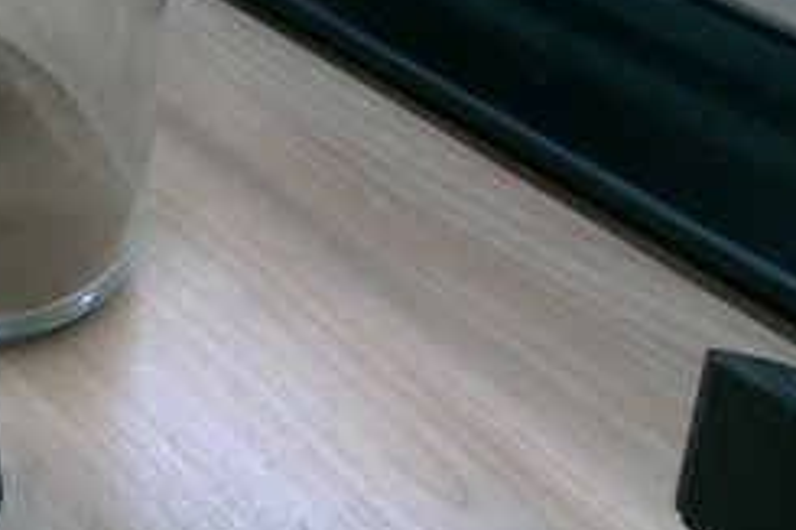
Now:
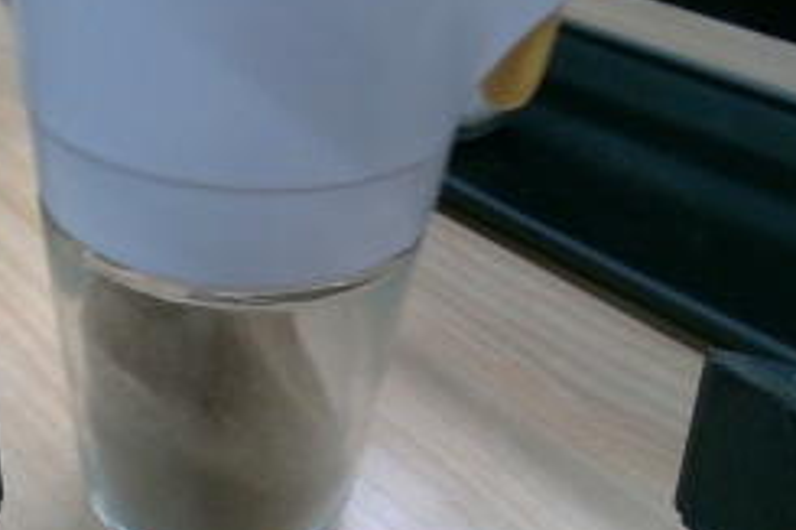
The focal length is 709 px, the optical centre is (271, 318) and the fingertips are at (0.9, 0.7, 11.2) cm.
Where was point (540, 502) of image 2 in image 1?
[343, 295]
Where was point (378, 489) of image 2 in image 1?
[174, 274]
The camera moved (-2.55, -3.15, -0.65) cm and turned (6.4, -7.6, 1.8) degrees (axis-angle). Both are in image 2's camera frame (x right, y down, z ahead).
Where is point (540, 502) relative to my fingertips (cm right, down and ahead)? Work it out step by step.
Same point in image 1: (343, 295)
Lens distortion: small
Corrected for the turn = (343, 295) rotated by (-6.4, 7.6, -1.8) degrees = (441, 371)
Disparity in y = 371 - 502 = -131 px
Pixels from centre = 371 - 318 = 53 px
Depth = (focal length * move down - pixels from centre * move ahead) / disparity = (709 * (-3.15) - 53 * (-0.65)) / (-131) = (-2233.35 - (-34.45)) / (-131) = -2198.9 / (-131) = 16.8 cm
Right of the camera = (x - centre x) * depth / focal length = (540 - 271) * 16.8 / 709 = 6.4 cm
Down from the camera = (y - centre y) * depth / focal length = (502 - 318) * 16.8 / 709 = 4.4 cm
From the fingertips = (right, down, depth) - fingertips = (6.4, 4.4, 16.8) - (0.9, 0.7, 11.2) = (5.5, 3.7, 5.6) cm
Between the fingers? no
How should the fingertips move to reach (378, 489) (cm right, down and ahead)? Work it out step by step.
Same point in image 1: (174, 274)
Lens distortion: small
Corrected for the turn = (174, 274) rotated by (-6.4, 7.6, -1.8) degrees = (269, 355)
Disparity in y = 355 - 489 = -134 px
Pixels from centre = 355 - 318 = 37 px
Depth = (focal length * move down - pixels from centre * move ahead) / disparity = (709 * (-3.15) - 37 * (-0.65)) / (-134) = (-2233.35 - (-24.05)) / (-134) = -2209.3 / (-134) = 16.5 cm
Right of the camera = (x - centre x) * depth / focal length = (378 - 271) * 16.5 / 709 = 2.5 cm
Down from the camera = (y - centre y) * depth / focal length = (489 - 318) * 16.5 / 709 = 4.0 cm
From the fingertips = (right, down, depth) - fingertips = (2.5, 4.0, 16.5) - (0.9, 0.7, 11.2) = (1.6, 3.3, 5.3) cm
Between the fingers? no
